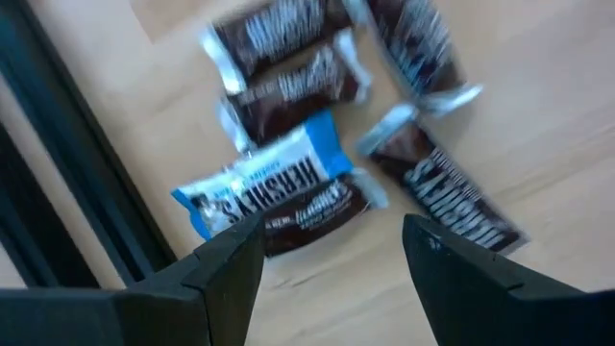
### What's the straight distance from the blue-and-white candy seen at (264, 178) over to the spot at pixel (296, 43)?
roughly 2.6 inches

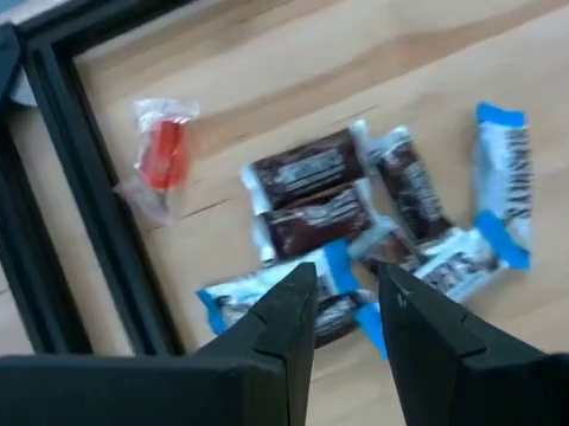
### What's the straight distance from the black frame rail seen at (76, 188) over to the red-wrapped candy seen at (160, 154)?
roughly 2.0 inches

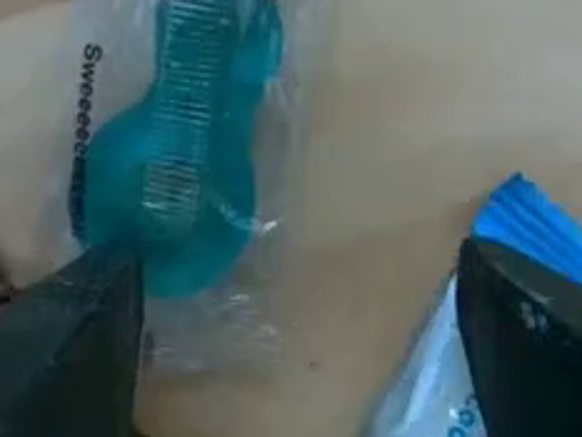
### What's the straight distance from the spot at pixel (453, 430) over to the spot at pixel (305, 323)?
roughly 1.0 inches

